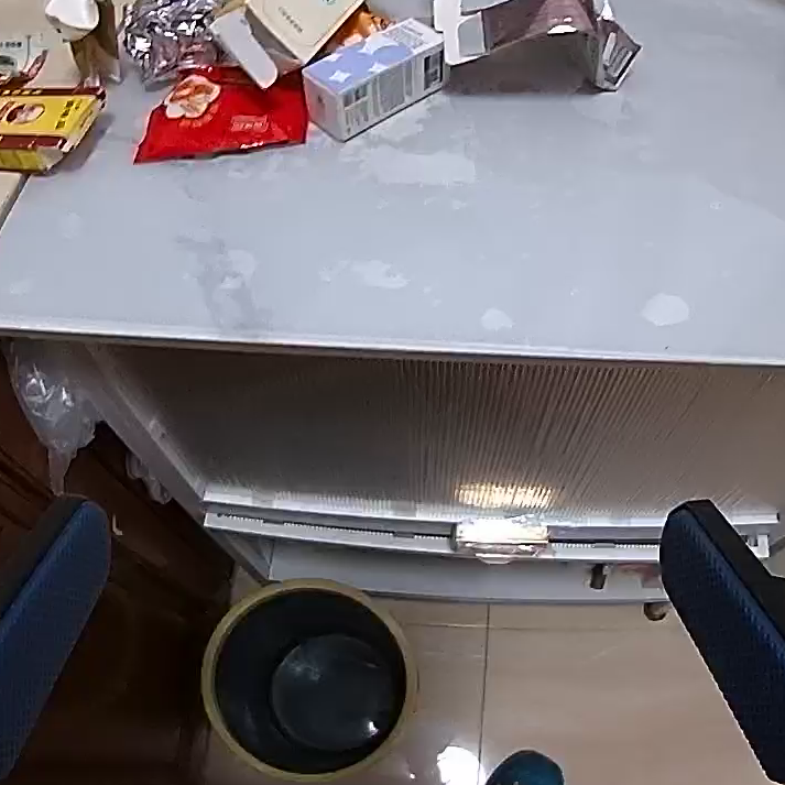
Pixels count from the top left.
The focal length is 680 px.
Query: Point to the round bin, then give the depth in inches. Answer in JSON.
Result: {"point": [309, 679], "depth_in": 37}
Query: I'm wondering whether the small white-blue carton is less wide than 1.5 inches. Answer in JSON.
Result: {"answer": false}
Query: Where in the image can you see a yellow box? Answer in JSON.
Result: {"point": [11, 124]}
